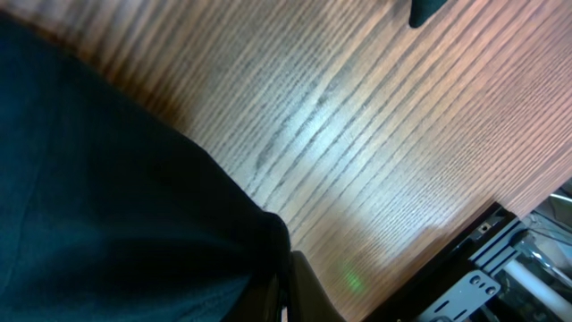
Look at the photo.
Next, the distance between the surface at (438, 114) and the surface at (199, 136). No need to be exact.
About 140 mm.
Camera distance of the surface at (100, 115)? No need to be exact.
About 117 mm.
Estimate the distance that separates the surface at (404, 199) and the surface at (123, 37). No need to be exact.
About 189 mm.
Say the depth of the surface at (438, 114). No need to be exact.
About 175 mm.
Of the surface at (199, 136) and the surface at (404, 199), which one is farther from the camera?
The surface at (404, 199).
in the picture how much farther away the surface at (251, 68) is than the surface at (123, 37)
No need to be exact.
About 20 mm.
